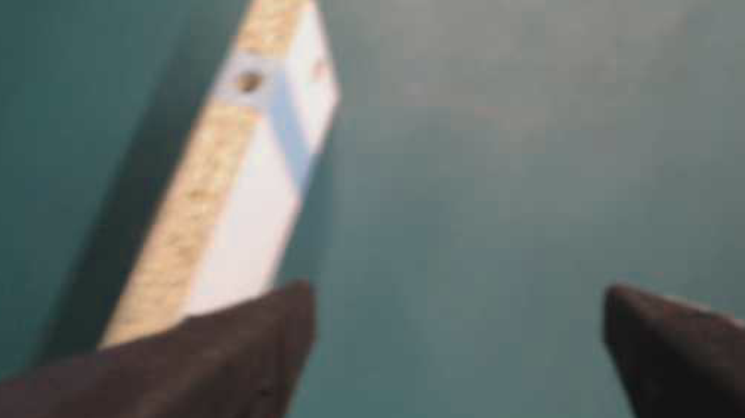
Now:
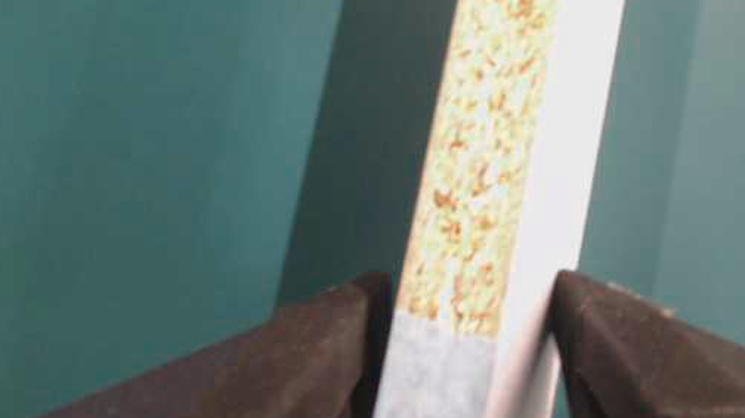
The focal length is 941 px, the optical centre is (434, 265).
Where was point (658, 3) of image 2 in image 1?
[298, 256]
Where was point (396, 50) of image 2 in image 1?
[126, 259]
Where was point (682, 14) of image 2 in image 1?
[311, 265]
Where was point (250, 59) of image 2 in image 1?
[22, 248]
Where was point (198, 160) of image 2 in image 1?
out of view
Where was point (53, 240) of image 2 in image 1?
out of view
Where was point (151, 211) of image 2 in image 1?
out of view
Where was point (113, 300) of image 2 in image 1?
out of view
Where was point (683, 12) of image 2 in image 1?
[312, 264]
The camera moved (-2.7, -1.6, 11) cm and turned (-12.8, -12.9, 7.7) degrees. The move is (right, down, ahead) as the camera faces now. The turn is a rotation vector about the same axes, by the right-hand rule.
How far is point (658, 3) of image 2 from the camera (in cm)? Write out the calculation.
Match in image 1: (298, 256)
Lens distortion: small
With the camera's turn undone = (298, 256) rotated by (12.8, 12.9, -7.7) degrees = (496, 47)
Parallax in x = 496 − 658 = -162 px
Pixels from centre = 496 − 434 = 62 px
Depth = (focal length × move right − pixels from centre × move ahead) / parallax = (941 × (-2.7) − 62 × 11) / (-162) = (-2540.7 − 682) / (-162) = -3222.7 / (-162) = 19.9 cm
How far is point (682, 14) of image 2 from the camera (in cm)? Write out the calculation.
Match in image 1: (311, 265)
Lens distortion: small
With the camera's turn undone = (311, 265) rotated by (12.8, 12.9, -7.7) degrees = (510, 54)
Parallax in x = 510 − 682 = -172 px
Pixels from centre = 510 − 434 = 76 px
Depth = (focal length × move right − pixels from centre × move ahead) / parallax = (941 × (-2.7) − 76 × 11) / (-172) = (-2540.7 − 836) / (-172) = -3376.7 / (-172) = 19.6 cm
